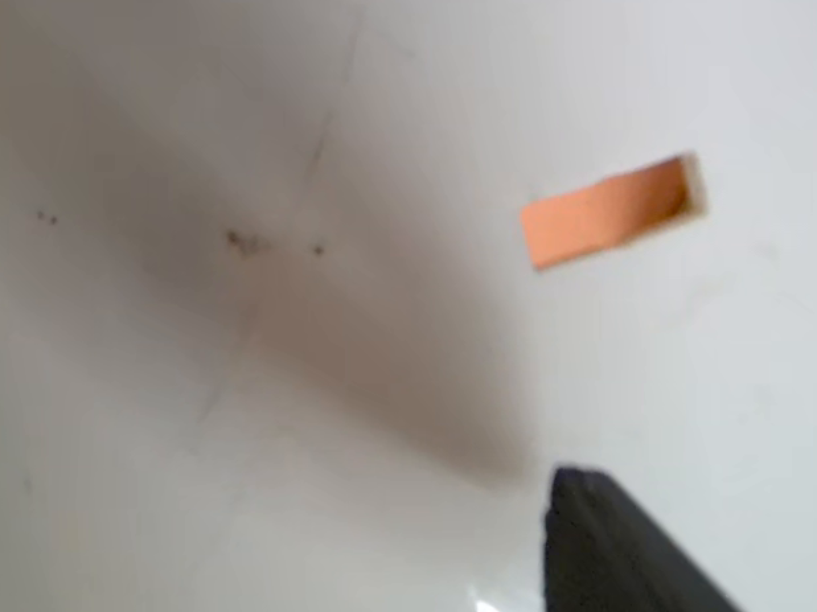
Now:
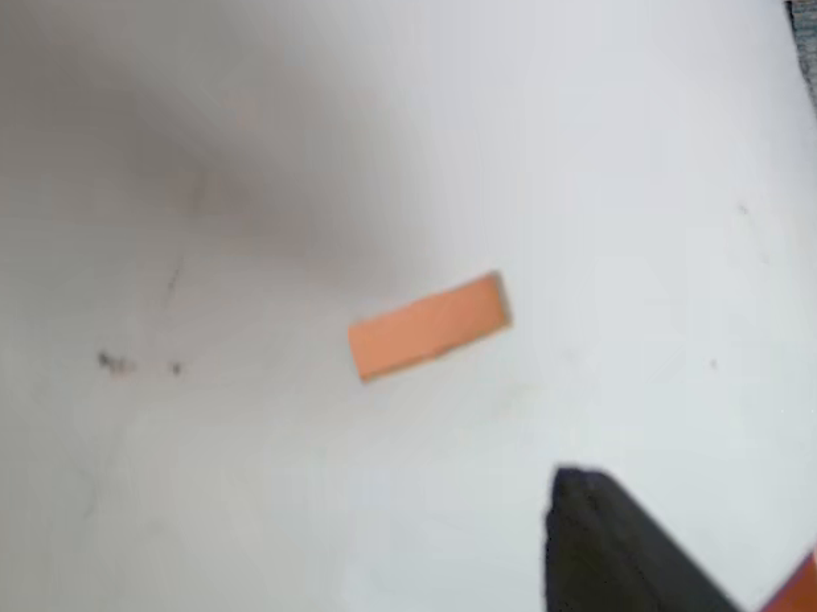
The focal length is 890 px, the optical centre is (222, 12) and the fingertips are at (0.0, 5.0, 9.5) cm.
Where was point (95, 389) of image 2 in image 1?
[221, 271]
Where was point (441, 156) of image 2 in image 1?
[623, 23]
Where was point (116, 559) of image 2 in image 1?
[235, 467]
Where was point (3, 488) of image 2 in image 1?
[106, 386]
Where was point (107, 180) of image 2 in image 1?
[239, 39]
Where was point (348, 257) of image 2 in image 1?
[520, 128]
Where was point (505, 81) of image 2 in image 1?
out of view
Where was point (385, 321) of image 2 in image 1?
[563, 203]
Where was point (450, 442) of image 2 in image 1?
[629, 344]
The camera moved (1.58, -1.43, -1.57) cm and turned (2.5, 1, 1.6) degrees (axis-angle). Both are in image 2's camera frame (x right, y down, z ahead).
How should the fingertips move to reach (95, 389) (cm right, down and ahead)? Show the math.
Same point in image 1: (221, 271)
Lens distortion: small
Without the rotation = (221, 271) rotated by (-2.5, -1, -1.6) degrees = (213, 314)
Shift in x = 213 - 95 = 118 px
Pixels from centre = 213 - 222 = -9 px
Depth = (focal length · move right - pixels from centre · move ahead) / shift = (890 · 1.58 - (-9) · (-1.57)) / 118 = (1406.2 - 14.13) / 118 = 1392.07 / 118 = 11.8 cm
Right of the camera ≈ -1.7 cm
Down from the camera ≈ 4.7 cm
From the fingertips = (right, down, depth) - fingertips = (-1.7, 4.7, 11.8) - (0.0, 5.0, 9.5) = (-1.7, -0.3, 2.3) cm
Would closing now pinch that exact spot? no
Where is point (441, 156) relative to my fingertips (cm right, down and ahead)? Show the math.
Same point in image 1: (623, 23)
Lens distortion: small
Without the rotation = (623, 23) rotated by (-2.5, -1, -1.6) degrees = (606, 51)
Shift in x = 606 - 441 = 165 px
Pixels from centre = 606 - 222 = 384 px
Depth = (focal length · move right - pixels from centre · move ahead) / shift = (890 · 1.58 - 384 · (-1.57)) / 165 = (1406.2 - (-602.88)) / 165 = 2009.08 / 165 = 12.2 cm
Right of the camera = (x - centre x) · depth / focal length = (441 - 222) · 12.2 / 890 = 3.0 cm
Down from the camera = (y - centre y) · depth / focal length = (156 - 12) · 12.2 / 890 = 2.0 cm
From the fingertips = (right, down, depth) - fingertips = (3.0, 2.0, 12.2) - (0.0, 5.0, 9.5) = (3.0, -3.0, 2.7) cm
Would closing now pinch that exact spot? no
